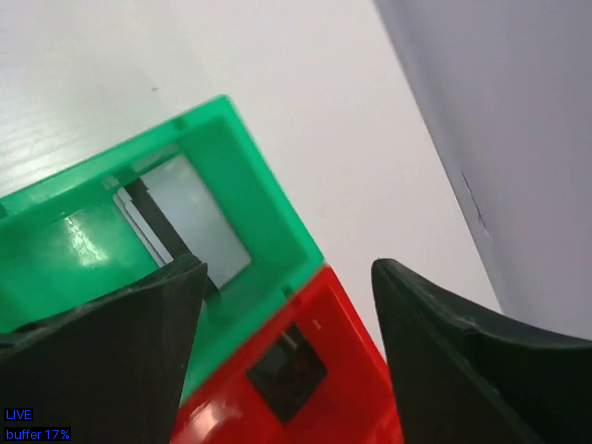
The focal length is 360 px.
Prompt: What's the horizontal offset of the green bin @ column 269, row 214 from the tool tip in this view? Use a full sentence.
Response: The arm's lateral step to align the jaws with the green bin @ column 269, row 214 is 0.013 meters to the left.

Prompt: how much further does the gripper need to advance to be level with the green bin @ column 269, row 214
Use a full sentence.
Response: Along the gripper's pointing direction, the green bin @ column 269, row 214 lies ahead of the fingertips by 0.068 meters.

